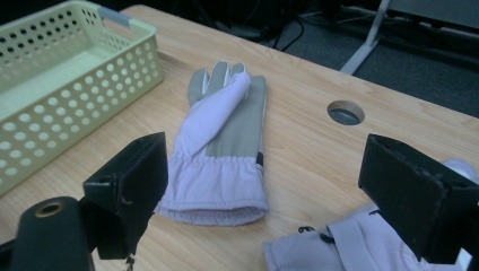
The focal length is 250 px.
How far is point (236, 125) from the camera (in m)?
0.295
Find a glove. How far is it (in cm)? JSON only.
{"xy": [214, 195], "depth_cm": 23.0}
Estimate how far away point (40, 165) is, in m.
0.288
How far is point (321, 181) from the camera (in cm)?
27.2
